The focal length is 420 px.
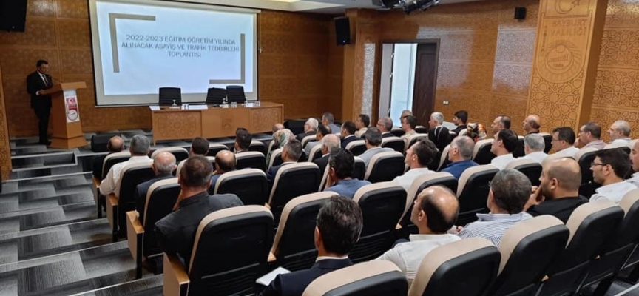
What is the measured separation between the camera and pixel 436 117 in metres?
5.61

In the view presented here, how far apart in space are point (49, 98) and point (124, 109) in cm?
159

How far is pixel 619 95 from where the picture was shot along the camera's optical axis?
566 centimetres

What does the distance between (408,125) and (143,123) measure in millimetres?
5683

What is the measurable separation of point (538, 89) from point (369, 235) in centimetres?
477

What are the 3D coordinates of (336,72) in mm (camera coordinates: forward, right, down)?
(10656, 440, -1918)

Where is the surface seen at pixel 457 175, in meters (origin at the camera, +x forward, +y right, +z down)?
(3.42, 1.12, 0.22)

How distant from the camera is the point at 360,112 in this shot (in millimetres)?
9773

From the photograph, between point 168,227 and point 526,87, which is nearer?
point 168,227

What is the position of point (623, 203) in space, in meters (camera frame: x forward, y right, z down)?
(2.37, 1.71, 0.31)

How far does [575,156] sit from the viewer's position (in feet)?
12.3

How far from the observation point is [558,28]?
5863 mm

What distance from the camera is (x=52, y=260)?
3342mm

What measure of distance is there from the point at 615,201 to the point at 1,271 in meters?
4.32

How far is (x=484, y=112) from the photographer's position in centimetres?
767

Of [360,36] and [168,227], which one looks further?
[360,36]

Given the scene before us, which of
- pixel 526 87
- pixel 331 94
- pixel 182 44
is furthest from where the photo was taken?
pixel 331 94

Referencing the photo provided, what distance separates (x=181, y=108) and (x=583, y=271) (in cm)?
681

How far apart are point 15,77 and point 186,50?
3010 mm

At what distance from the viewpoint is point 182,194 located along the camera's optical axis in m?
2.45

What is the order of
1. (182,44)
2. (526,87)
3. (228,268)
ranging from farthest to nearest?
(182,44), (526,87), (228,268)

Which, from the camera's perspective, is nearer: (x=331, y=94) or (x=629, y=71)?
(x=629, y=71)

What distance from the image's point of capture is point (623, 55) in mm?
5574
